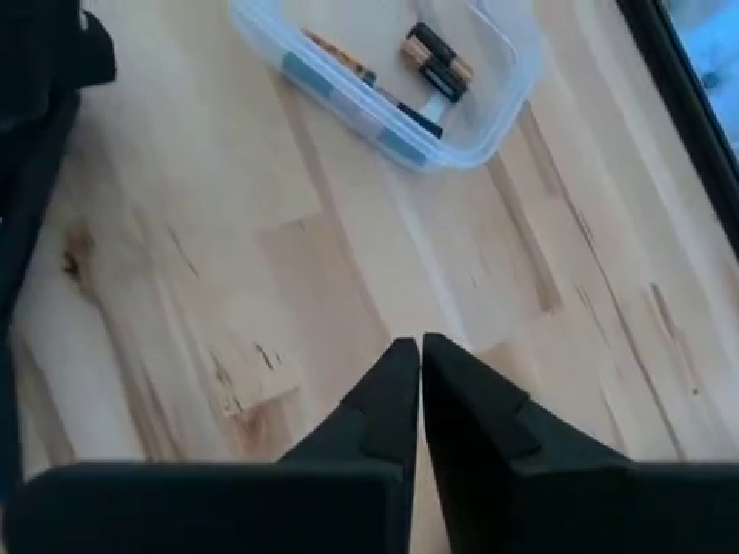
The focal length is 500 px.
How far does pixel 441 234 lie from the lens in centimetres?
30.6

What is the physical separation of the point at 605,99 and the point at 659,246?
12.2 cm

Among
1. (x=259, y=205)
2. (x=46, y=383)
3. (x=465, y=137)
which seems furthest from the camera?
(x=465, y=137)

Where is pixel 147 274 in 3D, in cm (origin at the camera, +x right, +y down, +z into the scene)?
(-10.7, -0.1, 24.2)

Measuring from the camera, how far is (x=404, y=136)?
264mm

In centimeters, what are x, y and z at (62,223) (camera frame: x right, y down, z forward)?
(-14.3, -2.5, 23.3)

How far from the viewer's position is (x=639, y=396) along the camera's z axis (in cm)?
33.1

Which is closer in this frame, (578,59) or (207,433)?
(207,433)

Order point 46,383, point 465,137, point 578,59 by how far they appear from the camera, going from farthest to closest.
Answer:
point 578,59 > point 465,137 > point 46,383

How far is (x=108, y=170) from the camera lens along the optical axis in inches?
9.68

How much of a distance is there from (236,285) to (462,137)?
0.579 feet

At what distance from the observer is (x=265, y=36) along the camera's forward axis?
0.261 meters

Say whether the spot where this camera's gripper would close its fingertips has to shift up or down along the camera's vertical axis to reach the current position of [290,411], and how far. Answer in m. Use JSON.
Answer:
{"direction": "down", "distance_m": 0.049}

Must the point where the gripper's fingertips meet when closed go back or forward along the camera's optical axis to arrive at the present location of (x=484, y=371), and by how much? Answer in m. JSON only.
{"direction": "back", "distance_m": 0.024}

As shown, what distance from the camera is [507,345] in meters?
0.304

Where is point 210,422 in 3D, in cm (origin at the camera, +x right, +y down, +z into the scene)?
(-7.5, 6.9, 23.7)

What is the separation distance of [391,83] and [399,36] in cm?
3.9

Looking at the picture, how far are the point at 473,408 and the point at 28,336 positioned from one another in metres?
0.221

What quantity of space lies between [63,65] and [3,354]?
122 millimetres

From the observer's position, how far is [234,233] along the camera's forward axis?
0.262 metres

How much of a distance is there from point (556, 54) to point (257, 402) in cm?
33.1

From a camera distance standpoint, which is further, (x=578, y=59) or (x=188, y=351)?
(x=578, y=59)

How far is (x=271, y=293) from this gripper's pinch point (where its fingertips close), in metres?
0.165

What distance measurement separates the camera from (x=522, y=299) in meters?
0.316

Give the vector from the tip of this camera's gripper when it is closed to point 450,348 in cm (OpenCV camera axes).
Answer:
(0.3, -0.5, -1.3)

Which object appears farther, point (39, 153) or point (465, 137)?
point (465, 137)

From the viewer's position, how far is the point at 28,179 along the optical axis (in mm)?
219
